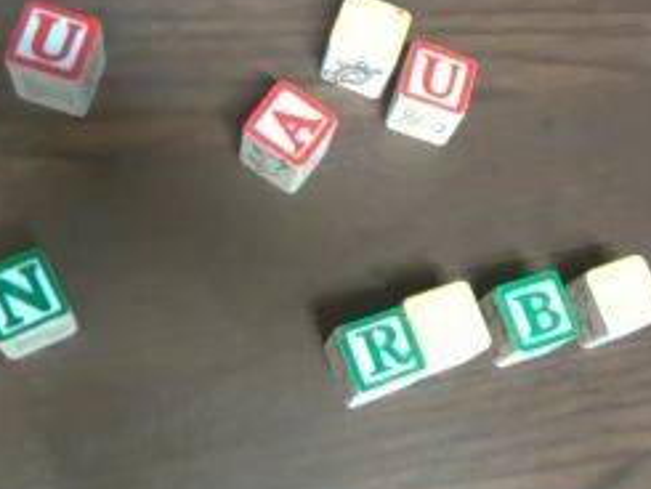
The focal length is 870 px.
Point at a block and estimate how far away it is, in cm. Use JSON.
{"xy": [285, 131], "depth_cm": 35.5}
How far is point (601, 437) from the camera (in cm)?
38.4
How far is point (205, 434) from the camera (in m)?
0.348
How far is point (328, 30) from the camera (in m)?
0.406
